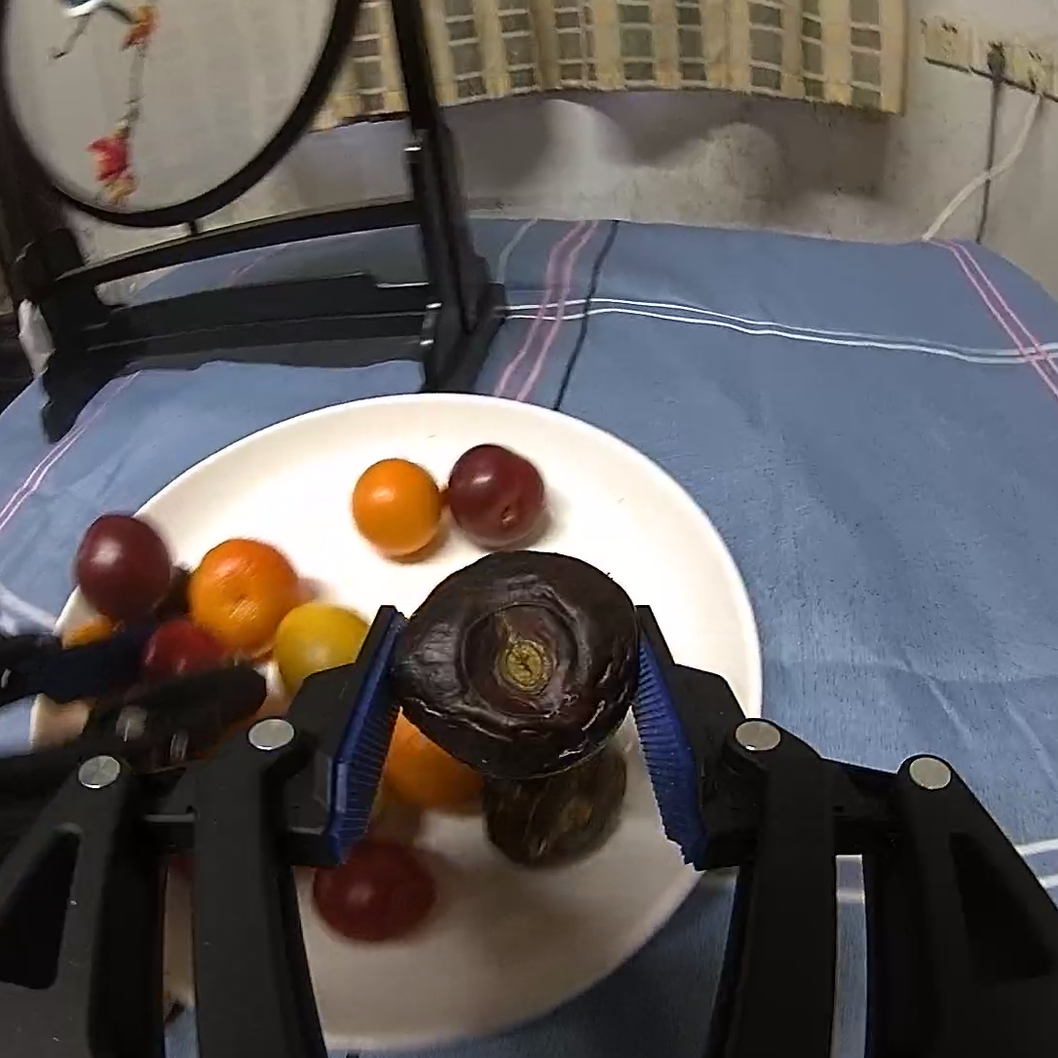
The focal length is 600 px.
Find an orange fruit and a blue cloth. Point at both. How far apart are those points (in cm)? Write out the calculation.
Orange fruit: at (396, 503), depth ~ 22.0 cm
Blue cloth: at (981, 569), depth ~ 19.1 cm
Gap in the image plane ~ 23.9 cm
Depth gap = 22.0 - 19.1 = 2.9 cm
Straight-line distance = sqrt(gap in the image plane**2 + depth gap**2) = sqrt(23.9**2 + 2.9**2) = 24.1 cm
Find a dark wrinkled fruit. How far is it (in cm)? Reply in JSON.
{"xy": [515, 665], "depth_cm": 10.0}
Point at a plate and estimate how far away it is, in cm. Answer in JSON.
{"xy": [510, 942], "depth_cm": 11.9}
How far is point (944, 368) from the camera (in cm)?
29.3
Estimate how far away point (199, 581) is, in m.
0.192
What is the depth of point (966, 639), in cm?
17.1
